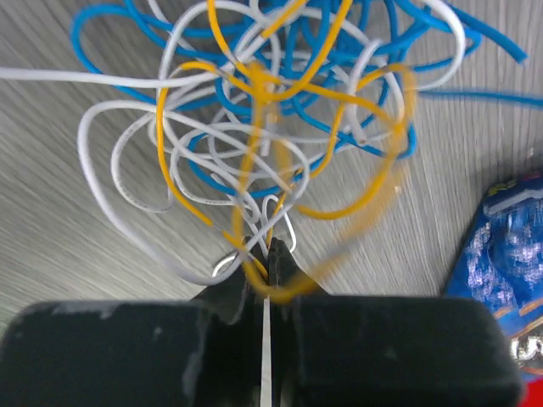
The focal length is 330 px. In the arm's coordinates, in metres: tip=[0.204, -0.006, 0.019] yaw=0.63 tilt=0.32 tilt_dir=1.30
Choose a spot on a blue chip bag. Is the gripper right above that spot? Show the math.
Blue chip bag: at (498, 269)
Spot straight below the gripper: (260, 232)
Gap right in the picture ≈ 0.133 m
Gap up in the picture ≈ -0.038 m
Picture right, in the arm's axes = (cos(yaw), sin(yaw)) = (cos(0.63), sin(0.63)) = (0.808, 0.589)
Picture up, in the arm's axes = (-sin(yaw), cos(yaw)) = (-0.589, 0.808)
Move = gap right × picture right + gap up × picture up = 0.133 × (0.808, 0.589) + (-0.038) × (-0.589, 0.808) = (0.130, 0.048) m
New position = tip + move = (0.204, -0.006) + (0.130, 0.048) = (0.334, 0.042) m
Distance to move = √(0.130² + 0.048²) = 0.139 m
Lined up (within 0.02 m)? 0.139 ≥ 0.02, so no
